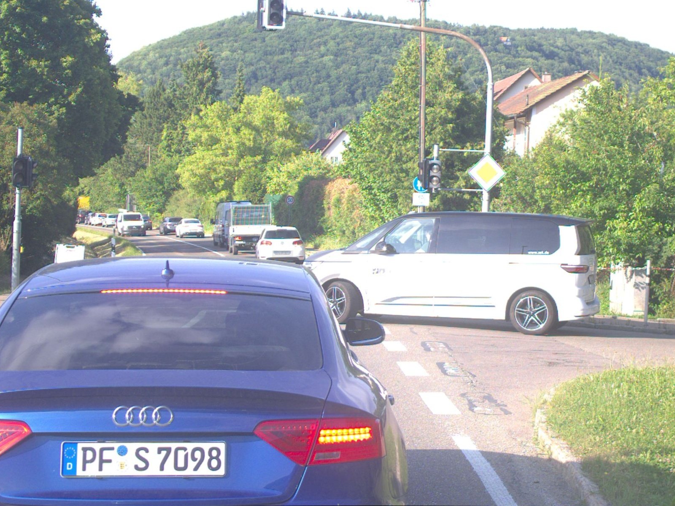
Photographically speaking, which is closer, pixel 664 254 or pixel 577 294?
pixel 577 294

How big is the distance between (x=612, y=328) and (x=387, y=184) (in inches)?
1268

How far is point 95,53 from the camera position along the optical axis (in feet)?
234

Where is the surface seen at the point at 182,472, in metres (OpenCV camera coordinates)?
(-0.50, 0.70, 4.62)

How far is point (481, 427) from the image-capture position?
445 inches

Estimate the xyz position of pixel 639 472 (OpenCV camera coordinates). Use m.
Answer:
(1.79, 1.29, 8.56)

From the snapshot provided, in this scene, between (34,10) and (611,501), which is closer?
(611,501)

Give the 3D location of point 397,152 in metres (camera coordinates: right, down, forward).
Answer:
(2.23, -3.75, 54.03)

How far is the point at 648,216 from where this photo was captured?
90.9ft

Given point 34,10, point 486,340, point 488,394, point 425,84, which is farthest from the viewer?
point 34,10

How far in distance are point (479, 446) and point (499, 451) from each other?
25cm

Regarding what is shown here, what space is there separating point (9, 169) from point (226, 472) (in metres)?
44.1

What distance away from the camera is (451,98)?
52777 mm

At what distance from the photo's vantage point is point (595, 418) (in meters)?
10.8

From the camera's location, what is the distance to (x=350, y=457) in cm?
468

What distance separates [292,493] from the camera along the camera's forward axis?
4620mm

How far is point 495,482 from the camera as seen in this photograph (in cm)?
883

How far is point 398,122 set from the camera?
2125 inches

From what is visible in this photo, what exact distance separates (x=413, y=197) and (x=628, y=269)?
24655 mm

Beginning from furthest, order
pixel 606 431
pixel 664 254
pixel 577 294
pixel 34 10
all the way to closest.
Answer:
pixel 34 10, pixel 664 254, pixel 577 294, pixel 606 431

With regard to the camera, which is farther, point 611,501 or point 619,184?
point 619,184

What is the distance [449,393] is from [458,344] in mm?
5730

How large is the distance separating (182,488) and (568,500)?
14.0ft
